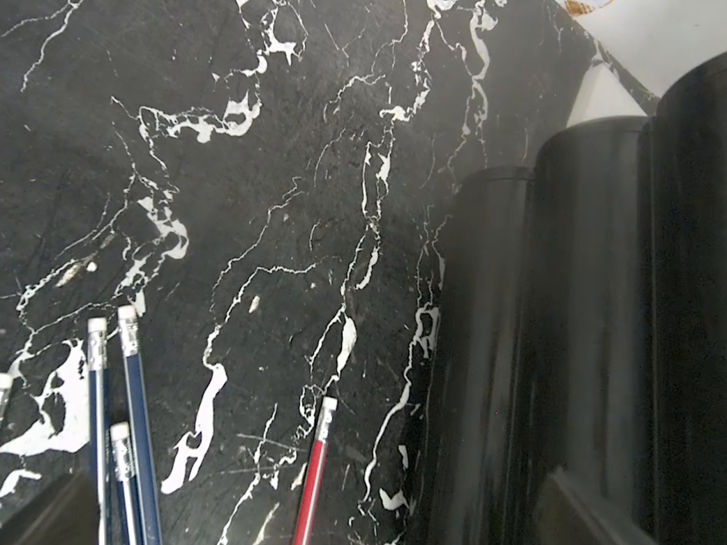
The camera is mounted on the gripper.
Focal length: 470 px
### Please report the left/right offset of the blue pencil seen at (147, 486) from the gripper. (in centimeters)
6.9 left

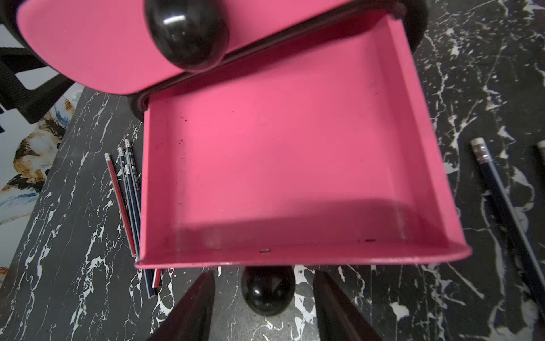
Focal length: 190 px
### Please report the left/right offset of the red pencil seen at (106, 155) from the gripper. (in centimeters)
27.5 left

